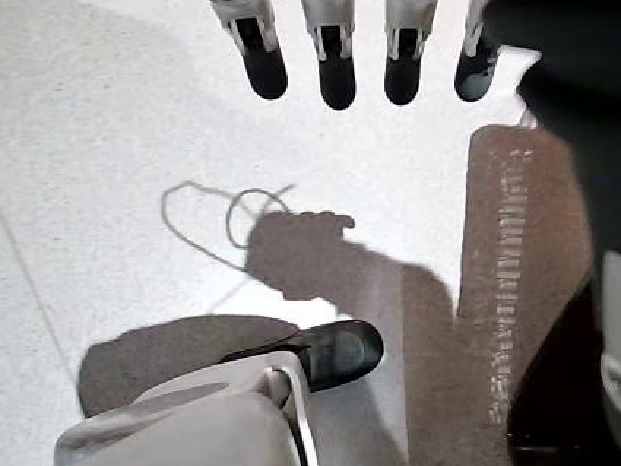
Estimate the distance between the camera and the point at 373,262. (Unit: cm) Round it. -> 53 cm
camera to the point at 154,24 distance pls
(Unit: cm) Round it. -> 58 cm
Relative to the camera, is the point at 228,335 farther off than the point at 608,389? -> yes
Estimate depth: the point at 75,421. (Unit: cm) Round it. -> 49 cm
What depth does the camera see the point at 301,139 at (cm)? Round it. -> 56 cm
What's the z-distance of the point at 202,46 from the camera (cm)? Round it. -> 58 cm
